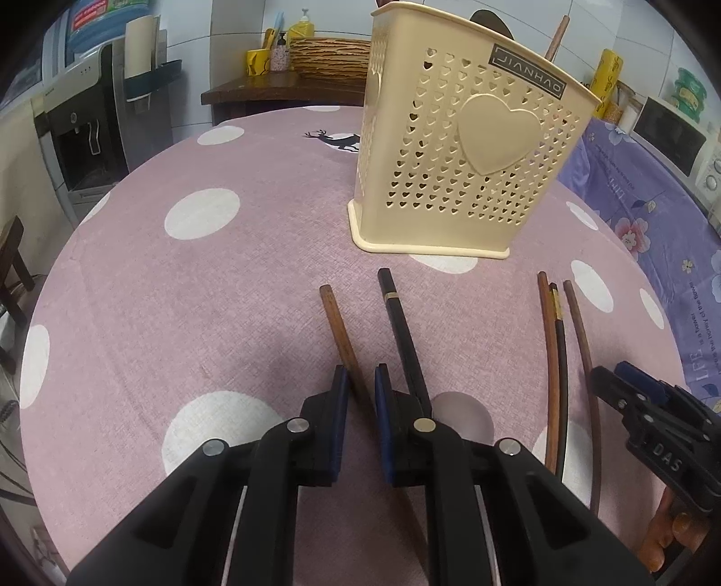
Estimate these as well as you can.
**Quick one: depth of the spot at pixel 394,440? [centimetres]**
7.4 cm

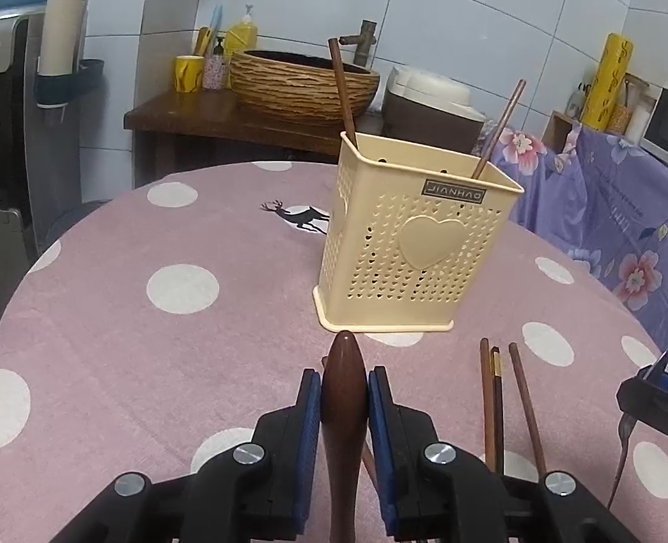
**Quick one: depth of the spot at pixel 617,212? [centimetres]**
85.9 cm

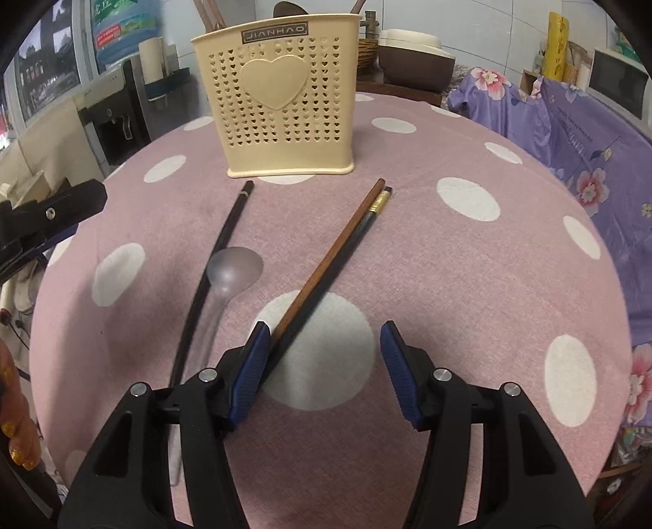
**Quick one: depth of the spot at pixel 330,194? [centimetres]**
21.4 cm

